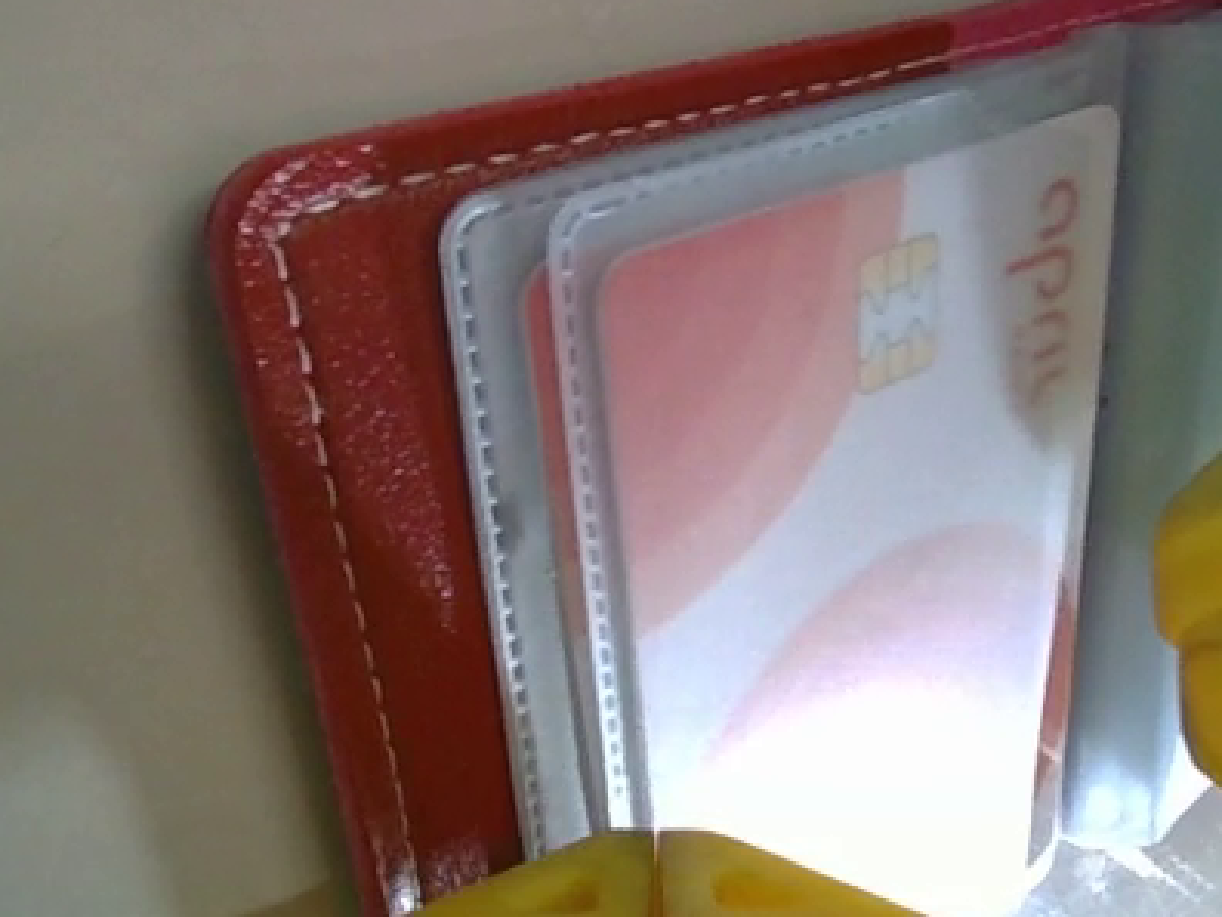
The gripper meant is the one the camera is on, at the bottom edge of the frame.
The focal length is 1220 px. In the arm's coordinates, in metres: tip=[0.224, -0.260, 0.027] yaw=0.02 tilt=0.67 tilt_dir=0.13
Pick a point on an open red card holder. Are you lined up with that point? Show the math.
Open red card holder: pixel (340, 504)
Spot straight below the gripper: (575, 818)
Gap right in the picture ≈ -0.019 m
Gap up in the picture ≈ 0.037 m
Picture right, in the arm's axes = (cos(yaw), sin(yaw)) = (cos(0.02), sin(0.02)) = (1.000, 0.020)
Picture up, in the arm's axes = (-sin(yaw), cos(yaw)) = (-0.020, 1.000)
Move = gap right × picture right + gap up × picture up = -0.019 × (1.000, 0.020) + 0.037 × (-0.020, 1.000) = (-0.020, 0.037) m
New position = tip + move = (0.224, -0.260) + (-0.020, 0.037) = (0.204, -0.223) m
Distance to move = √((-0.020)² + 0.037²) = 0.042 m
Lined up (within 0.02 m)? 0.042 ≥ 0.02, so no
